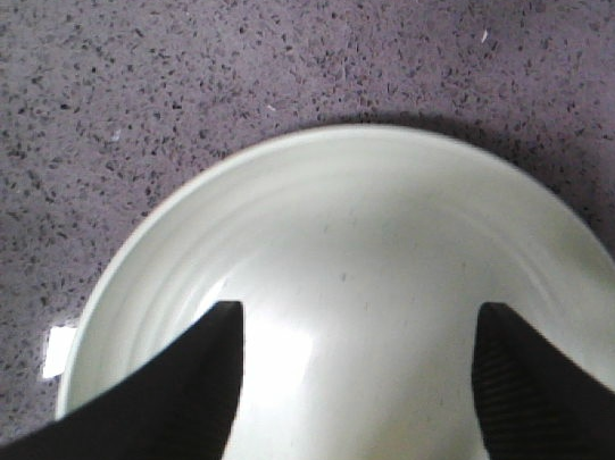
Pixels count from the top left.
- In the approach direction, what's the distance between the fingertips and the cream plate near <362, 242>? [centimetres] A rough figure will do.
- 8 centimetres
